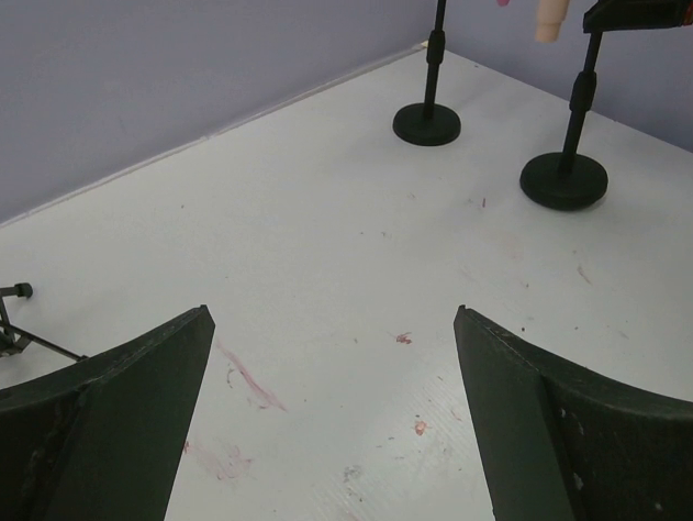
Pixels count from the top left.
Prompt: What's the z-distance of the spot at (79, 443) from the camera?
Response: 7.8 centimeters.

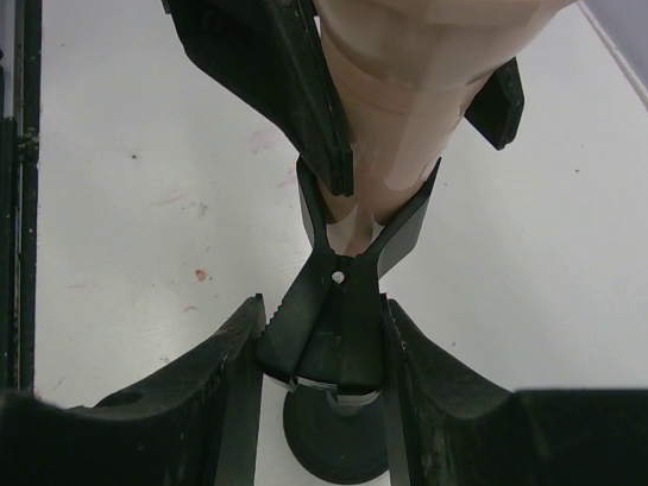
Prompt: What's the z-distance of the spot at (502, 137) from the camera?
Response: 10.7 centimeters.

